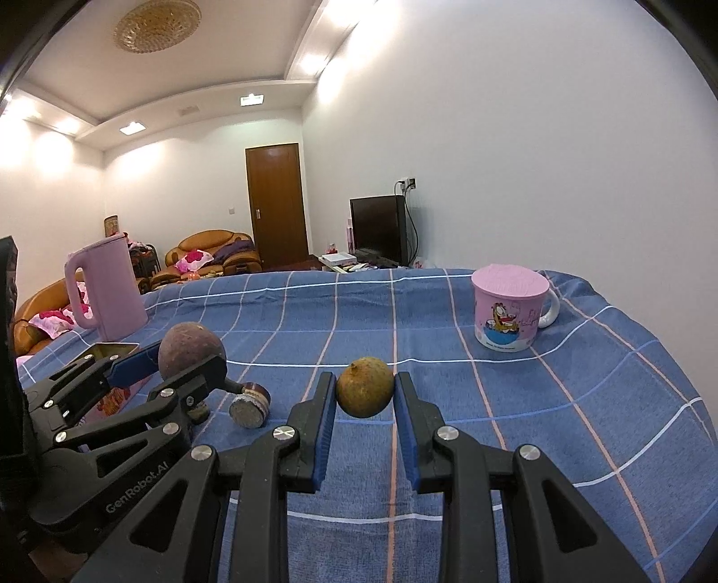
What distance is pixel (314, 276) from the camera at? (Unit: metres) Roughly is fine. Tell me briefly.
Measured from the camera, pixel (314, 276) is 0.46 m away.

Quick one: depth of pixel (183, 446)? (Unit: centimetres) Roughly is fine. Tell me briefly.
Relative to the camera, pixel (183, 446) sits at a depth of 8 cm.

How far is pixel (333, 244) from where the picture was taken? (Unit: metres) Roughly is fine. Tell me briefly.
In camera coordinates, pixel (333, 244) has a depth of 3.40 m.

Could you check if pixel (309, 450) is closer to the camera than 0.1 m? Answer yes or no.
Yes

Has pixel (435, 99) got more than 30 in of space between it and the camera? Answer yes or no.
Yes

